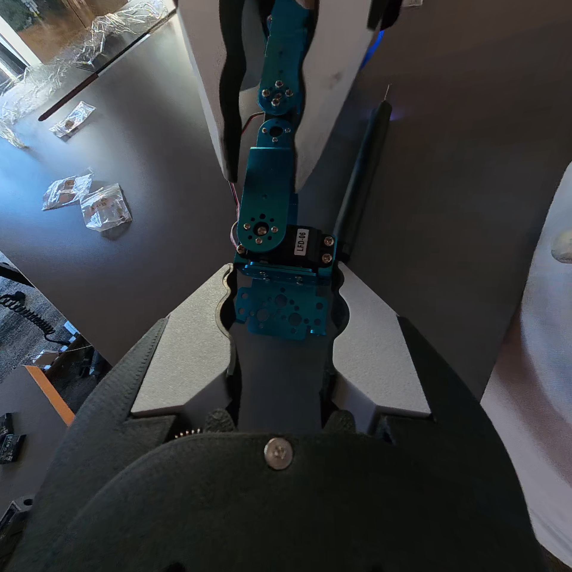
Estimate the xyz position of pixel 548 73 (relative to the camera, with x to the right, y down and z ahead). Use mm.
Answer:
(222, -180, 203)

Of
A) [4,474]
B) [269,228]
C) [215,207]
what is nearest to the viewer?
[269,228]

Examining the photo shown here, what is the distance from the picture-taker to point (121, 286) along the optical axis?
19.9 cm

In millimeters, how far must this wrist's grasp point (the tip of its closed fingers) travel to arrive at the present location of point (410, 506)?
124

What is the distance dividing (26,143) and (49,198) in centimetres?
15.1

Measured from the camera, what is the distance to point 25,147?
1.066 feet

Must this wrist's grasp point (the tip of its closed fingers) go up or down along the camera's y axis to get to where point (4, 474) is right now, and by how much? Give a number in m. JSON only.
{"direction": "down", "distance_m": 0.416}

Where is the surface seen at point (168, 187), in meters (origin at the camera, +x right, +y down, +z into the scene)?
(-0.117, -0.098, 0.238)

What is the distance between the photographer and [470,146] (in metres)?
0.189

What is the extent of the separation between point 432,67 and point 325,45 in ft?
0.746

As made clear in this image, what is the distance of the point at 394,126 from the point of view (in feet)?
0.700

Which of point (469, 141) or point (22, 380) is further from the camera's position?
point (22, 380)

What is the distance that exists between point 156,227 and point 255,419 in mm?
183

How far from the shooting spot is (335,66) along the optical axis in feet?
0.307

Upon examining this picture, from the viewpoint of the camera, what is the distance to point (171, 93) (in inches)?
12.16

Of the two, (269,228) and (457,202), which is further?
(457,202)

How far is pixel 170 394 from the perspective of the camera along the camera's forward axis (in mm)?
66

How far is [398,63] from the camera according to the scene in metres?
0.247

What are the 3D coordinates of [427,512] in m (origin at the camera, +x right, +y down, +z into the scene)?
(0.025, 0.040, 0.042)

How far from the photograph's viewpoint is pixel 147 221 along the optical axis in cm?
22.5

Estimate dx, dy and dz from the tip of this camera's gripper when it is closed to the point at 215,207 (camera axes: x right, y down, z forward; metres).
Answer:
(-0.063, -0.056, 0.062)

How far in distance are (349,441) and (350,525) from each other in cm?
1.3

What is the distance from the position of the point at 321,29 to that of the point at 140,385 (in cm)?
13.6

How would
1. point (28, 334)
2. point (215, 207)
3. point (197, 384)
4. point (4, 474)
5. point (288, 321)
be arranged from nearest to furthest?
point (197, 384), point (288, 321), point (215, 207), point (4, 474), point (28, 334)

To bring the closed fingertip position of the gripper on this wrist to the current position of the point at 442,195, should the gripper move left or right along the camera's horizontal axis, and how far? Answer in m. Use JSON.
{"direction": "right", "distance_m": 0.116}

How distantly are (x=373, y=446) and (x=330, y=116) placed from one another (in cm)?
12.1

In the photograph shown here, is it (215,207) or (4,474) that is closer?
(215,207)
